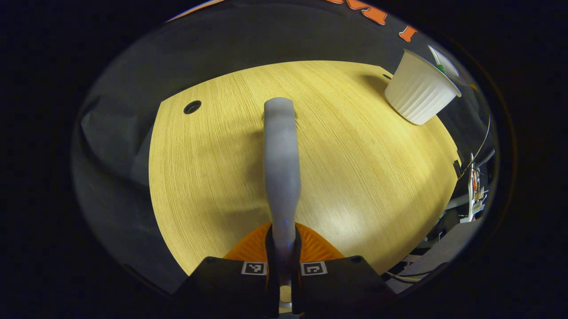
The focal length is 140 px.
farther item, point (370,159) vs point (389,129) ... point (389,129)
farther item, point (353,126) vs the wooden table at (355,177) ... point (353,126)
farther item, point (320,80) vs point (335,205) ... point (320,80)
